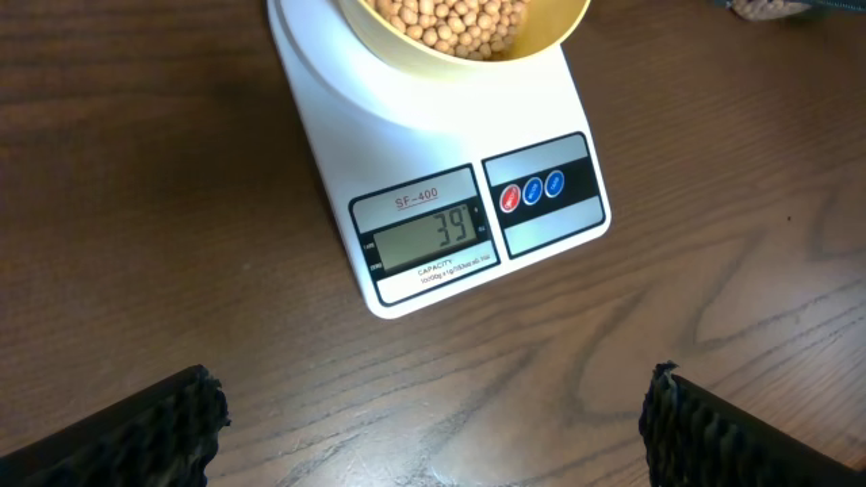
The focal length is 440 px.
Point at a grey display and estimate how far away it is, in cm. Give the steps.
Location: (437, 232)
Edges: (379, 252), (472, 221)
Size in the image = √((472 − 379)² + (252 − 221)²) = 98 px
Real size ≈ 5.0 cm
Distance from the camera = focal length × real size ÷ size in the image = 440 × 5.0 ÷ 98 = 22.4 cm
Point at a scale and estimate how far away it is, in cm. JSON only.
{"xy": [458, 161], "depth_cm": 22.5}
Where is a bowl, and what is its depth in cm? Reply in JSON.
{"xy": [425, 65], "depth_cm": 17.4}
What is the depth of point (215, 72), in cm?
21.7
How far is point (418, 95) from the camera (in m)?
0.207
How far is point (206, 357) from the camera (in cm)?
20.4
